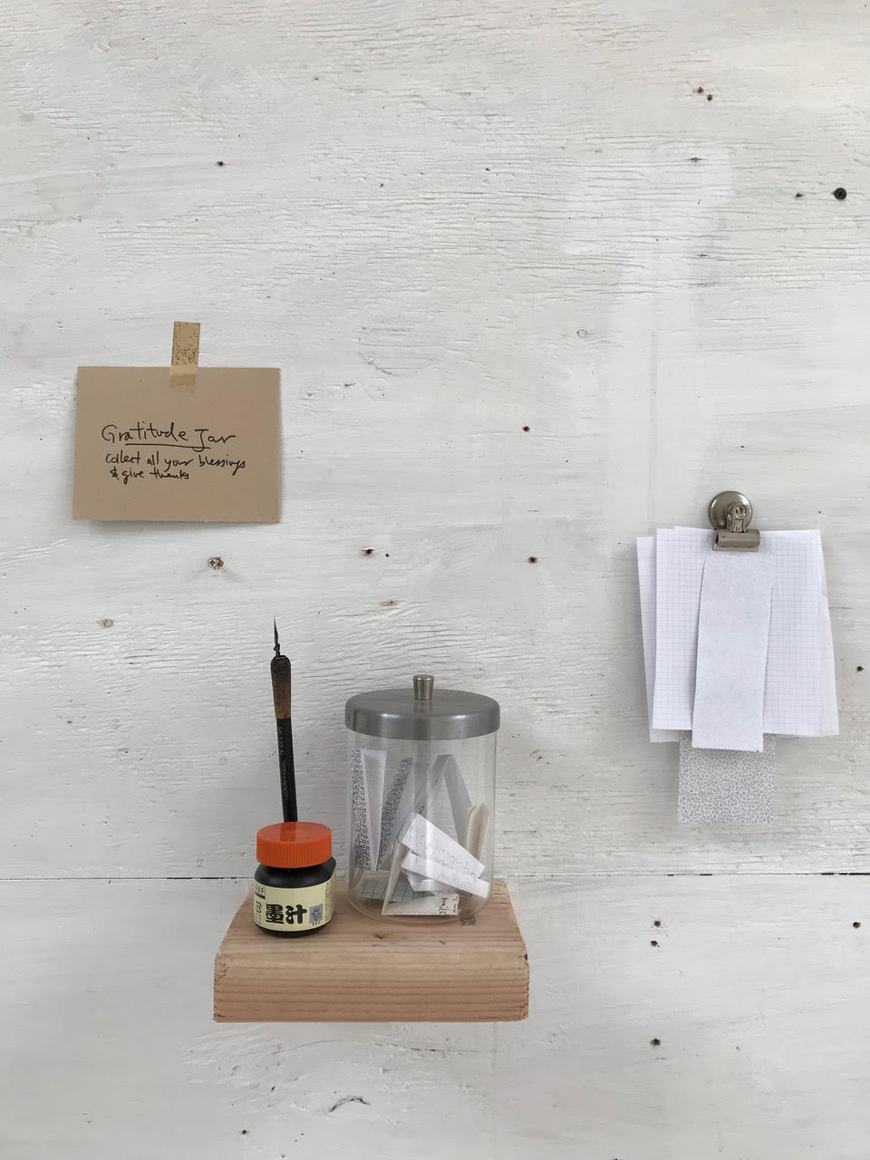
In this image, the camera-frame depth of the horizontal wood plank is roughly 0.748 m.
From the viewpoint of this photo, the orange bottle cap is 0.750 m away.
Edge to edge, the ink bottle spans 0.053 m.
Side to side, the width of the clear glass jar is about 0.100 m.
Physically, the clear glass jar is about 0.169 m in length.
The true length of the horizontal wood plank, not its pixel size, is 0.203 m.
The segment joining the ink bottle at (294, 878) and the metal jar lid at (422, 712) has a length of 0.138 m.
